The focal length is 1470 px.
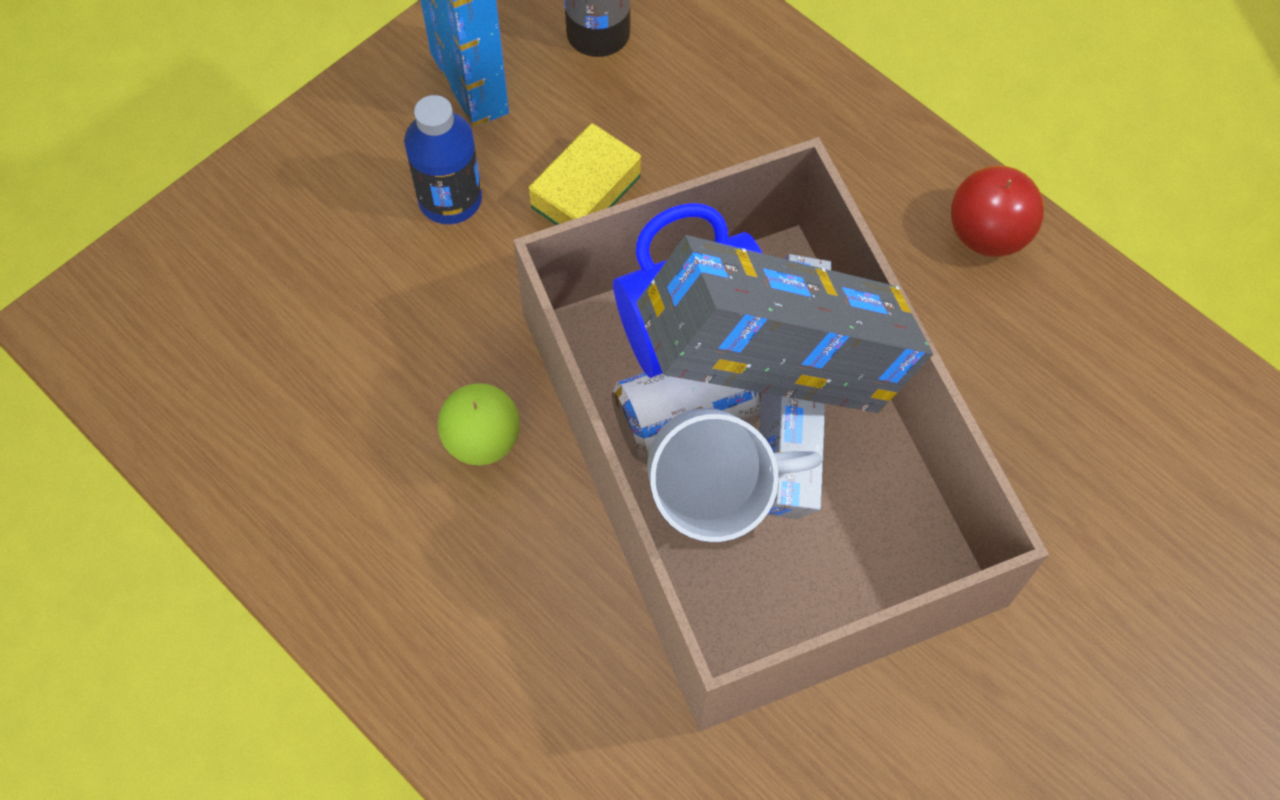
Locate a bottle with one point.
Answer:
[443,162]

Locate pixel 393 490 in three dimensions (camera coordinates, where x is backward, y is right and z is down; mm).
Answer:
(-1170, -197, 72)

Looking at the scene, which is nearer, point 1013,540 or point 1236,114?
point 1013,540

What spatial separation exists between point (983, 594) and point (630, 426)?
0.954ft

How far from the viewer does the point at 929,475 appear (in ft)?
3.860

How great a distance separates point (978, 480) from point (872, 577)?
0.389 ft

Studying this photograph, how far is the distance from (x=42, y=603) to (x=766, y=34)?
116.6 centimetres

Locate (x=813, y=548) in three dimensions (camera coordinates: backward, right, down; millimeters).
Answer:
(-1149, 136, 116)

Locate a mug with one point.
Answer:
(717, 474)

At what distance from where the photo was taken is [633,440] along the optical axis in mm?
1139

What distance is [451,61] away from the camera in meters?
1.280

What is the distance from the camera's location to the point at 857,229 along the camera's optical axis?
1.143 m

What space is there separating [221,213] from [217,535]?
0.300 m

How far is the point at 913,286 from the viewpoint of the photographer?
1255 millimetres

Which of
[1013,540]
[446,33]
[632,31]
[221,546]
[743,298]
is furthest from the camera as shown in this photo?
[632,31]

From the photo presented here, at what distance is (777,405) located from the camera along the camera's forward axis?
1098mm

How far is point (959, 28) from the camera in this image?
226.3cm

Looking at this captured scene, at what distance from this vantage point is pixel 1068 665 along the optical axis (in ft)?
3.654

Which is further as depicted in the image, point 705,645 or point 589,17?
point 589,17
